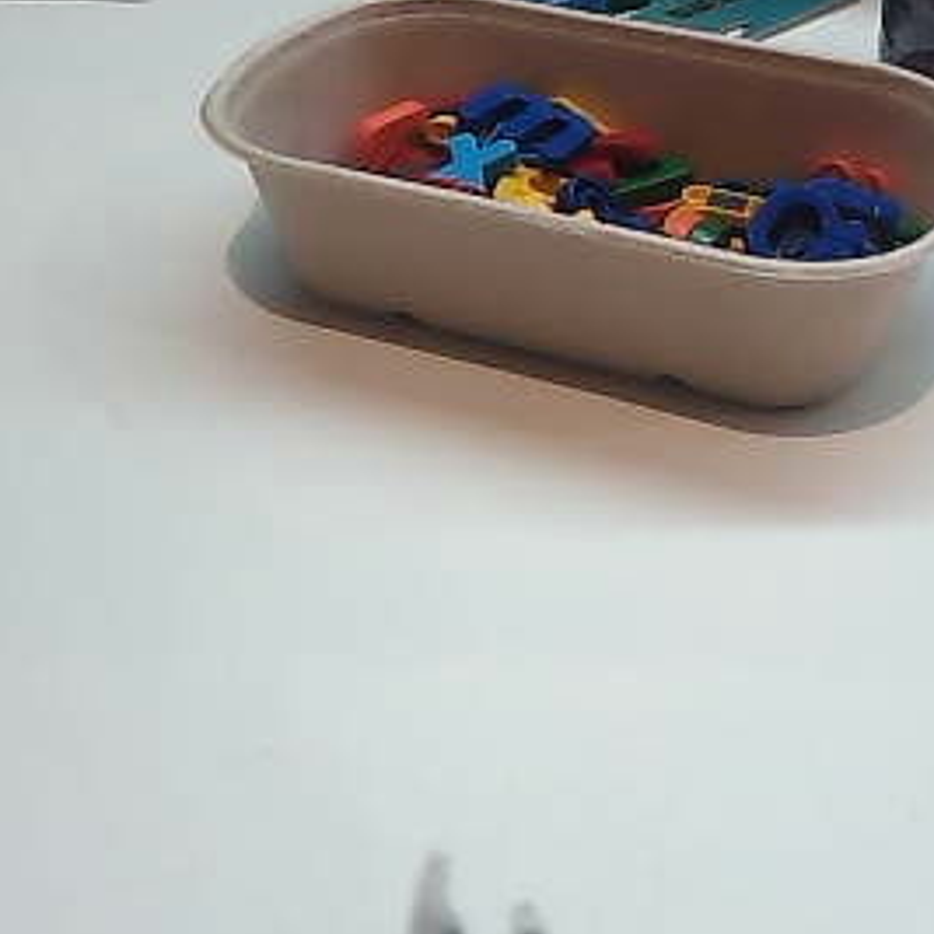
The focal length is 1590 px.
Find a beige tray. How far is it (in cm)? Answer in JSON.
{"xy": [760, 330], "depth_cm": 34.6}
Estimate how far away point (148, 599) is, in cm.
31.1
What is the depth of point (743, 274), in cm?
33.1
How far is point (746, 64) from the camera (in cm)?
42.4
